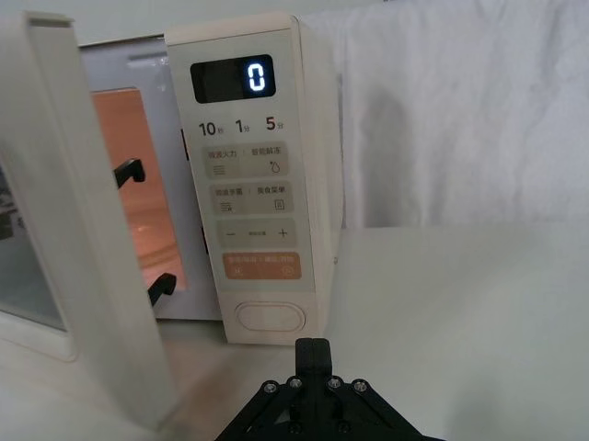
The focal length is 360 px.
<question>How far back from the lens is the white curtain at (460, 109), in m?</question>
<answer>0.524 m.</answer>
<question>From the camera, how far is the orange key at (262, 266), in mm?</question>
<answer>270 mm.</answer>
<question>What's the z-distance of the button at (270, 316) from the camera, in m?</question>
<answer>0.288 m.</answer>
